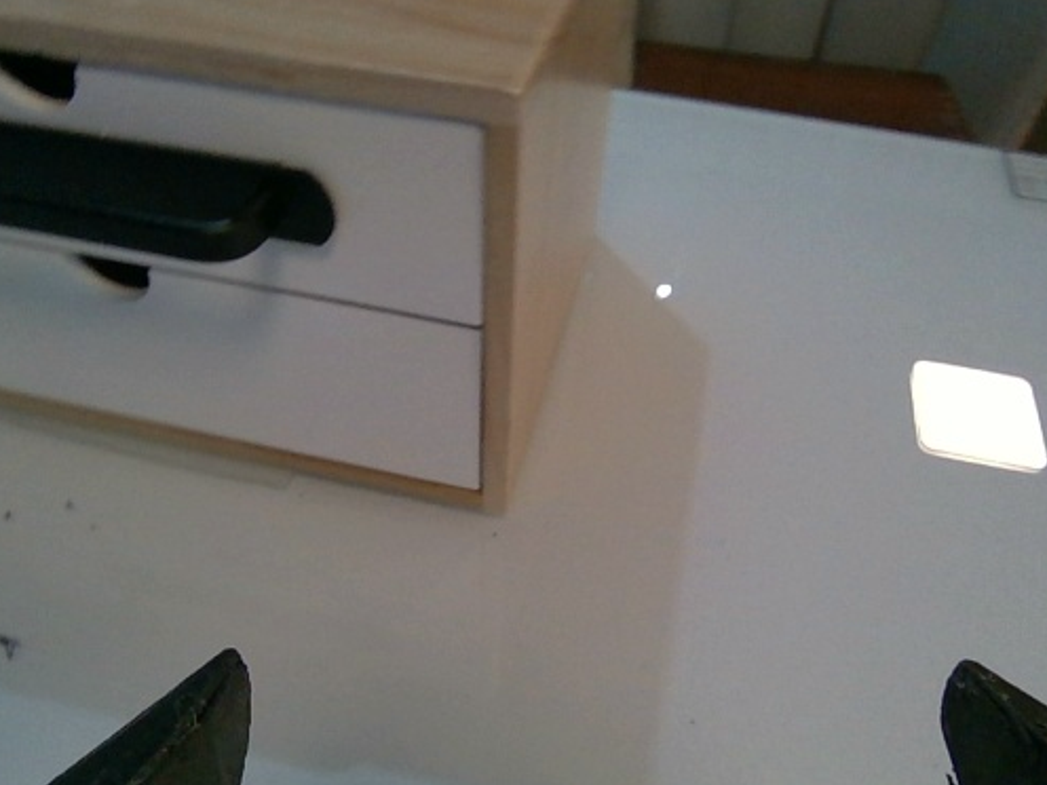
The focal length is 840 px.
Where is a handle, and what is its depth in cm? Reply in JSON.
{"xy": [138, 197], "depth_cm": 28.0}
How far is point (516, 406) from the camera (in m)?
0.36
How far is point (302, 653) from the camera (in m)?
0.37
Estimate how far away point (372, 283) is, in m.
0.32
